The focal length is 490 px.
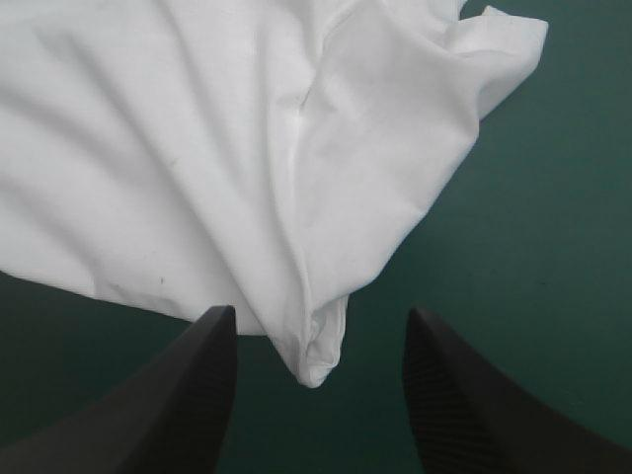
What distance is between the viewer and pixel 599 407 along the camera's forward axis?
0.837 ft

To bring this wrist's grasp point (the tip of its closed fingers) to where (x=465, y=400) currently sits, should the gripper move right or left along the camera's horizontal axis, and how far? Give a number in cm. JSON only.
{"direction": "right", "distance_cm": 2.3}

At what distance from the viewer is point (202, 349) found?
3.72 inches

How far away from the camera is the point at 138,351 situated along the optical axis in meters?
0.278

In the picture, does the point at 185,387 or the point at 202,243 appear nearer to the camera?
the point at 185,387

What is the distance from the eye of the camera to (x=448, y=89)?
231 millimetres

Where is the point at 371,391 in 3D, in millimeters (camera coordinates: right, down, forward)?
(31, 97, 267)

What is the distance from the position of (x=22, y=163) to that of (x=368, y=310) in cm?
20.5

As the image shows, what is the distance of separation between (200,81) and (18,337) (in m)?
0.182

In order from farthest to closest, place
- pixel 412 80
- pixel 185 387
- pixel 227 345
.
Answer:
pixel 412 80, pixel 227 345, pixel 185 387

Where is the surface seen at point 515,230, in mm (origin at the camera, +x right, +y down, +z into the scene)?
(104, 9, 254)

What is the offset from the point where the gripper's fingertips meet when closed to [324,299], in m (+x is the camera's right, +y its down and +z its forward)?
(0.003, 0.011, 0.124)

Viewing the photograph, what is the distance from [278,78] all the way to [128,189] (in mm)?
101

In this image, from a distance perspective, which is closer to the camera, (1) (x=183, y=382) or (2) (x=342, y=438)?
(1) (x=183, y=382)

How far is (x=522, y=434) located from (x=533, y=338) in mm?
208

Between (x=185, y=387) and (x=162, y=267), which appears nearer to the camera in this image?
(x=185, y=387)

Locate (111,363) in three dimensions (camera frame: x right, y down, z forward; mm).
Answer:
(-116, 86, 280)

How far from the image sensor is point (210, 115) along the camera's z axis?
25.5 cm

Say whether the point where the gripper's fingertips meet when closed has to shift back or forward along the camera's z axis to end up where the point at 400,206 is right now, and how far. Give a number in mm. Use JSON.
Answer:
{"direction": "forward", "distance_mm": 120}

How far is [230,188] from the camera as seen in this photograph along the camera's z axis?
0.254 metres

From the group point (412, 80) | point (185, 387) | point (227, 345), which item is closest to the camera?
point (185, 387)

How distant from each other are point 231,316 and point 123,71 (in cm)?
19.2

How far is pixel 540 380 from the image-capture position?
257 millimetres

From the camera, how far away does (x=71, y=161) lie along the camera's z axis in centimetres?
26.8

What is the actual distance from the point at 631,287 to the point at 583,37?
12.8cm

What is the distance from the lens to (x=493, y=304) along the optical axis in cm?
25.8

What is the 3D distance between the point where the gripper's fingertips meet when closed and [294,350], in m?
0.146
